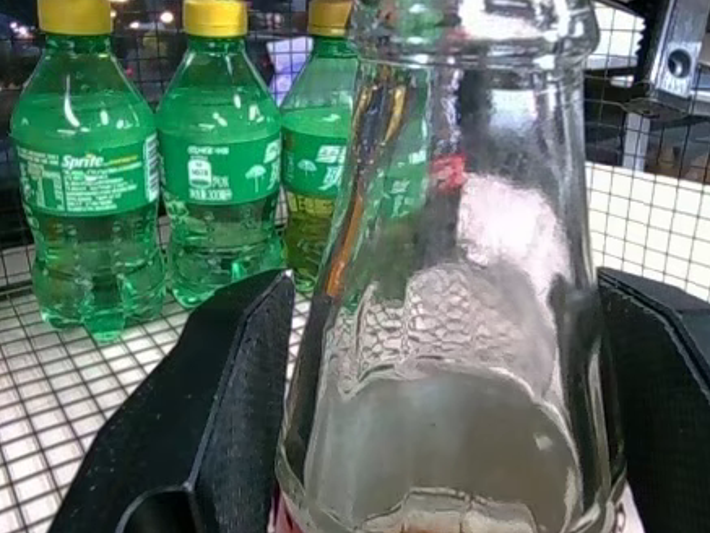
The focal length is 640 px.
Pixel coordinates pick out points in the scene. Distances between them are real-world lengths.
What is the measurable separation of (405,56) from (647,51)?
0.07 meters

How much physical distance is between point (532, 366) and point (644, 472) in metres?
0.02

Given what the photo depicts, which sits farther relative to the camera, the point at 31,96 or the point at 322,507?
the point at 31,96

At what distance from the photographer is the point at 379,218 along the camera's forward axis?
8.6 centimetres

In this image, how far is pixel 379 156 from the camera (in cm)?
8.6

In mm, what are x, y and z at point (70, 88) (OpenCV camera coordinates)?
(-126, -80, 287)

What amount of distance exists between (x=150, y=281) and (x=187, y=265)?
2.1 centimetres

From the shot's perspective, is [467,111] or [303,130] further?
[303,130]

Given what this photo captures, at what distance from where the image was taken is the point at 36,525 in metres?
0.23

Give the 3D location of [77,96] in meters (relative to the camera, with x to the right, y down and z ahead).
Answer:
(-0.123, -0.076, 0.287)

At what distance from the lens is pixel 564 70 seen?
3.09 inches

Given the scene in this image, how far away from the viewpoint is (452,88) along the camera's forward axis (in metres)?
0.08

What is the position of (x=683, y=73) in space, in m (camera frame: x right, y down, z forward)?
(0.066, -0.039, 0.124)

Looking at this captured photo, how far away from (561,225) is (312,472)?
1.76 inches

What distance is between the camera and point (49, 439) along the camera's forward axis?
10.43 inches

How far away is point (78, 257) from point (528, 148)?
275 millimetres

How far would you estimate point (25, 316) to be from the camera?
0.35 m

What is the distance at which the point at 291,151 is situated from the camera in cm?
34.4

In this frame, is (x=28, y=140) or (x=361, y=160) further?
(x=28, y=140)

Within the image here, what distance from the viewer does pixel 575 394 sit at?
0.08 meters

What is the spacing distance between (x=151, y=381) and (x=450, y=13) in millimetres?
56
